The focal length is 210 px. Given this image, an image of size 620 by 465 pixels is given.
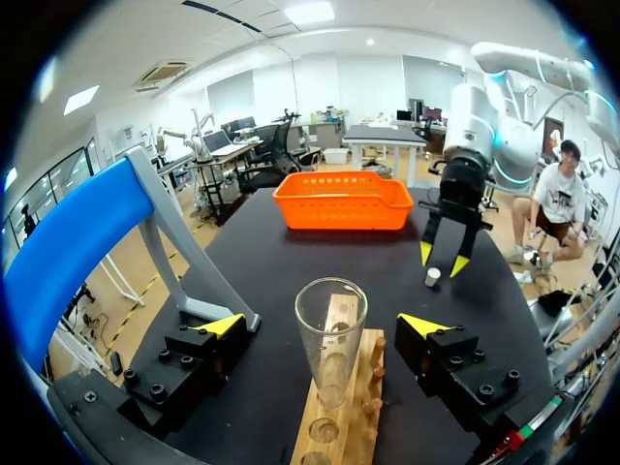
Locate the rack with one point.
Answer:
(348,440)

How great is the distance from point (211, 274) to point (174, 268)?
185.0 cm

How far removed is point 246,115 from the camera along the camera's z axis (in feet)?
15.022

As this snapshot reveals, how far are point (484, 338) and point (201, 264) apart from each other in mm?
391

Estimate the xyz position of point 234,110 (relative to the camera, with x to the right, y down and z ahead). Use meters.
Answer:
(-2.367, -3.667, 4.518)

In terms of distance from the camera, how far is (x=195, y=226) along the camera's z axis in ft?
7.153

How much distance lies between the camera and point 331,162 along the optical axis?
11.402ft

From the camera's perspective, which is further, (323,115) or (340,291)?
(323,115)

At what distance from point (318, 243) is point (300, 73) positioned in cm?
526.5

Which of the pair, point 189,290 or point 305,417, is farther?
point 189,290

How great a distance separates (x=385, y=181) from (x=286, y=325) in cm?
40.9

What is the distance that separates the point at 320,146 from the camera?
352.8cm

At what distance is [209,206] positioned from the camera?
247.2 cm

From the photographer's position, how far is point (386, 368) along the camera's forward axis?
0.208 meters

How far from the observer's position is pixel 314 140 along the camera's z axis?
3538 mm

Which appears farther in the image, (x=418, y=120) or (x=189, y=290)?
(x=418, y=120)

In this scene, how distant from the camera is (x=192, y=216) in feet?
7.919

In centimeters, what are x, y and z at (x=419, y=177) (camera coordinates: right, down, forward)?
(149.4, -96.7, 271.2)
